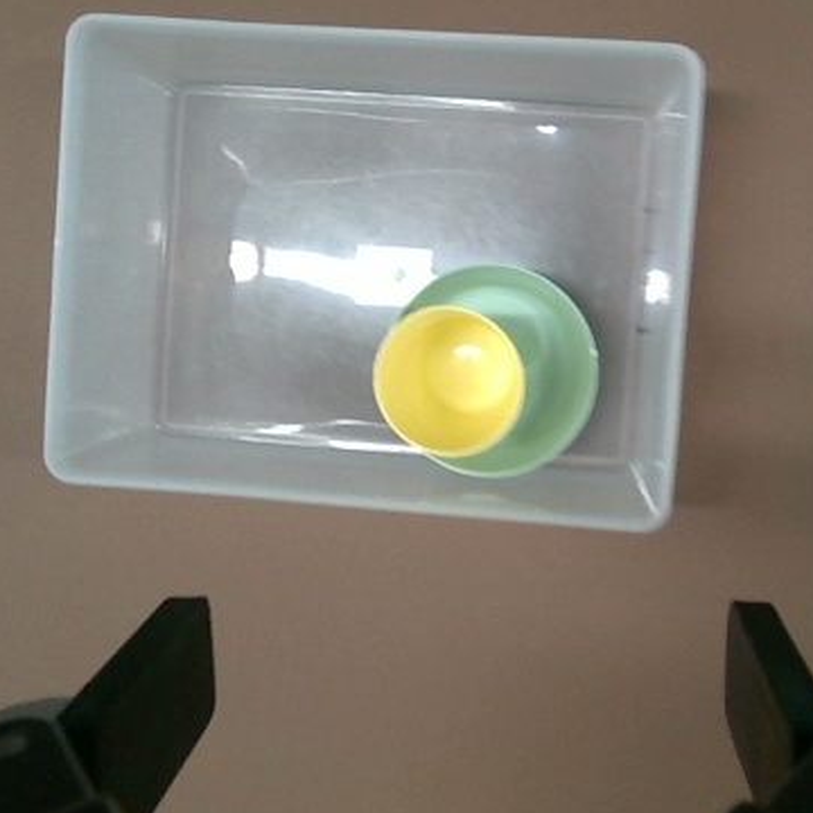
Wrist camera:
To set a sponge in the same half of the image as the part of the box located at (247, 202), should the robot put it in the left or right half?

Left.

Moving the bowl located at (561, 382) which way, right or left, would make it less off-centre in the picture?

Left.

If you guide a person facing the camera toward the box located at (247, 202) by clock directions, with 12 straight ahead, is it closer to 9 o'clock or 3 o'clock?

3 o'clock.

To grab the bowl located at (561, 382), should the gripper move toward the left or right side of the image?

Right.

